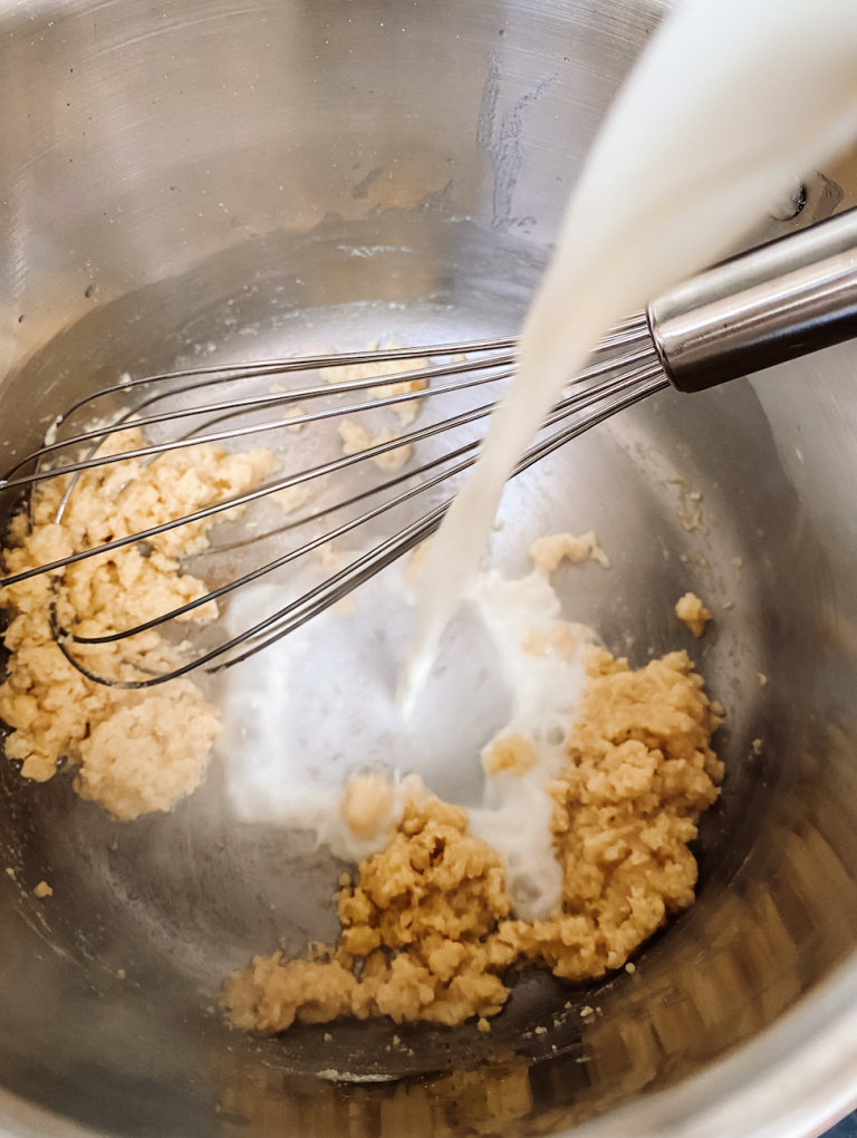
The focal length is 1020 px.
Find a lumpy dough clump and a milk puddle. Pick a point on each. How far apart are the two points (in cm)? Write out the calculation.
Lumpy dough clump: pixel (462, 880), depth ≈ 23.1 cm
Milk puddle: pixel (444, 736), depth ≈ 26.2 cm
Difference across the image ≈ 2.8 cm
Depth difference = 26.2 − 23.1 = 3.1 cm
Distance = √(difference across the image² + depth difference²) = √(2.8² + 3.1²) = 4.2 cm
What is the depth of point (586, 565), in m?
0.282
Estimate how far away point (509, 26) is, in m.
0.241
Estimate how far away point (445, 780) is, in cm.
25.7
